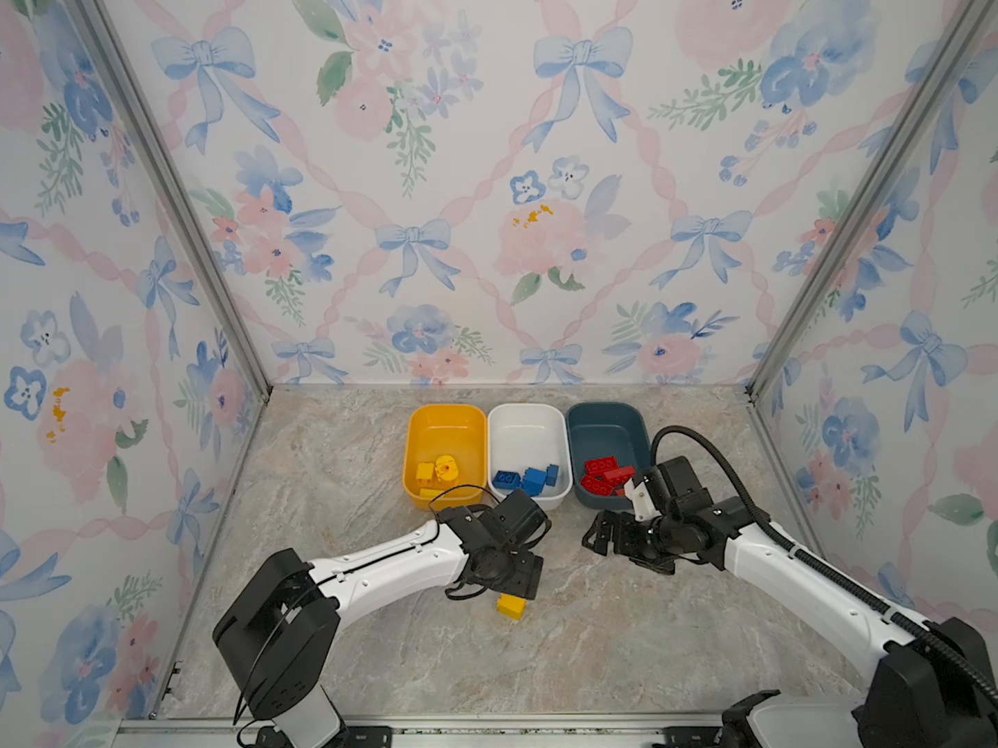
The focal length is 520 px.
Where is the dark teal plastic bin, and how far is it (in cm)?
(617, 431), 113.4 cm
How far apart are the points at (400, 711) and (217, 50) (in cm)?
102.5
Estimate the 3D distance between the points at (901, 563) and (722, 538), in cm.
49.7
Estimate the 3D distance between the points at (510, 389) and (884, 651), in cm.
89.5
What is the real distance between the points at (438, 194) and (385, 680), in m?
0.832
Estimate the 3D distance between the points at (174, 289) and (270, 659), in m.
0.758
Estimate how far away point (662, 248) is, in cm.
99.8
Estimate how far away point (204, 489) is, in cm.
101.8
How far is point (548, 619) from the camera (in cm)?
88.8
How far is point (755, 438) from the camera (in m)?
1.151
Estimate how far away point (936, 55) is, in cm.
74.6
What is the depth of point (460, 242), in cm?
98.6
